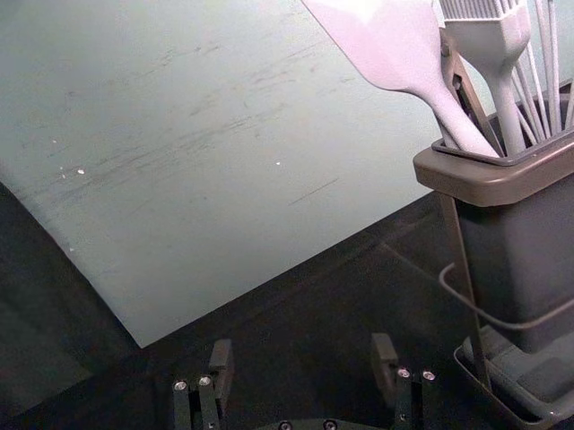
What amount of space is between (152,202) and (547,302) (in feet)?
1.95

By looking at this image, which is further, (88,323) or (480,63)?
(88,323)

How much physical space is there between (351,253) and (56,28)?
1.795 feet

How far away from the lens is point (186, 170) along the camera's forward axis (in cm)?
64.5

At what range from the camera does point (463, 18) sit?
0.15 meters

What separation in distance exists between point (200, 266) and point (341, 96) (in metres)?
0.44

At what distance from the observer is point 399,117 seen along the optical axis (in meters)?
0.77

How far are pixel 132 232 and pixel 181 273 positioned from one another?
0.12m

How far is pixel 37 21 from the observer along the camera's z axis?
20.45 inches

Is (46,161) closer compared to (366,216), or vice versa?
(46,161)

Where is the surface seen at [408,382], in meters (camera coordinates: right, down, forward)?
(0.051, 0.073, 0.149)

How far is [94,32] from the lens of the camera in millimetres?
545

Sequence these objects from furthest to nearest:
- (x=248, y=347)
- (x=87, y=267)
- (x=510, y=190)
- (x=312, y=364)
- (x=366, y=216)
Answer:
1. (x=366, y=216)
2. (x=87, y=267)
3. (x=248, y=347)
4. (x=312, y=364)
5. (x=510, y=190)

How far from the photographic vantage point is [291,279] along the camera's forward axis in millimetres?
418

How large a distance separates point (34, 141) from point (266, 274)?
0.48m

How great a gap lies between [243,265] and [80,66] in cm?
45.3

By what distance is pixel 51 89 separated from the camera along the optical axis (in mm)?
545

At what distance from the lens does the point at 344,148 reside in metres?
0.74

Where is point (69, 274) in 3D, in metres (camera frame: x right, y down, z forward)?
(-0.371, 0.110, 0.594)

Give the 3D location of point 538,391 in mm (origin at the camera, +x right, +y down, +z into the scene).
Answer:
(173, 126, 242)

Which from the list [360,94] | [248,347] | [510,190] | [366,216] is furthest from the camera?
[366,216]

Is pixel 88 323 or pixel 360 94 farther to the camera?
pixel 360 94

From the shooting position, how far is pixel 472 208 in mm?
195
